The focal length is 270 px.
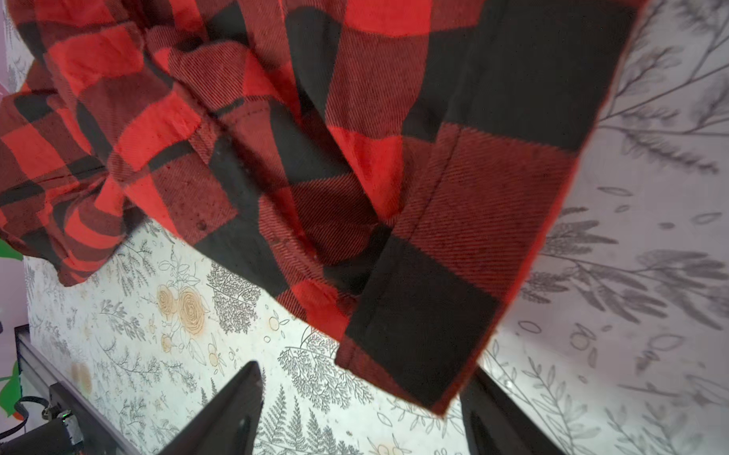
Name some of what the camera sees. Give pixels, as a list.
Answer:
- shirt (417, 343)

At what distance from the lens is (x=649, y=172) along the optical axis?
9.1 cm

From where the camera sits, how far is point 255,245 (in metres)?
0.113

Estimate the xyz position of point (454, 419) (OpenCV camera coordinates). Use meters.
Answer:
(0.043, 0.086, 0.128)

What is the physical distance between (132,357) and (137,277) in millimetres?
88

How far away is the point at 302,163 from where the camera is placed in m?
0.115

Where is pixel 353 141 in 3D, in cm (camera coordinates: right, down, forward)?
(-0.5, -3.4, 11.2)

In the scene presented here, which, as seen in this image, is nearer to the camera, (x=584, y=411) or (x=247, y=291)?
(x=584, y=411)

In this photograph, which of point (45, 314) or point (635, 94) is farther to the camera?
point (45, 314)

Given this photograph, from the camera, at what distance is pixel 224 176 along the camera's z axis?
11.7cm

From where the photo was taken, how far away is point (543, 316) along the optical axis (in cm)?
10.8

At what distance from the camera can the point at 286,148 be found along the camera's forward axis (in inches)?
4.54

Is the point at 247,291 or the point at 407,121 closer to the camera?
the point at 407,121

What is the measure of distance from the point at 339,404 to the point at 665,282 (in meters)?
0.158

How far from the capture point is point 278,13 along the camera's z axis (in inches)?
5.23

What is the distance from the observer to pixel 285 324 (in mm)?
175

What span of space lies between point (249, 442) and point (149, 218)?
0.245 m

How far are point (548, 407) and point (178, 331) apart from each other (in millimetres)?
275
